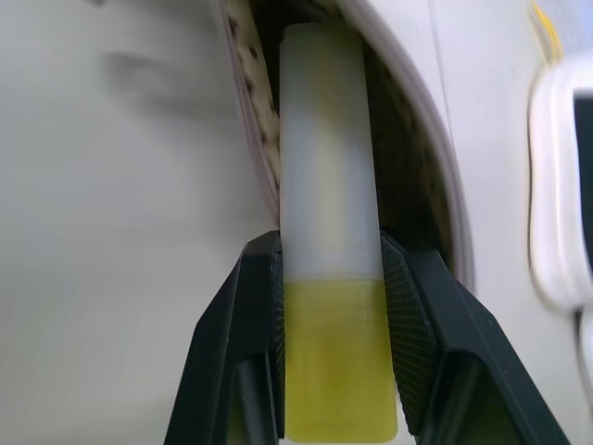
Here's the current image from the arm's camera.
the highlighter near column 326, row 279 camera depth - 3.3 inches
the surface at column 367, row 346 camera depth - 3.2 inches
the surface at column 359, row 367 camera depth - 3.2 inches
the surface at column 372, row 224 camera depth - 3.5 inches
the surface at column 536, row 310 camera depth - 12.2 inches
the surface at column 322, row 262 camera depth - 3.3 inches
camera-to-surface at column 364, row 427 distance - 3.1 inches
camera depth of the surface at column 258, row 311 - 2.6 inches
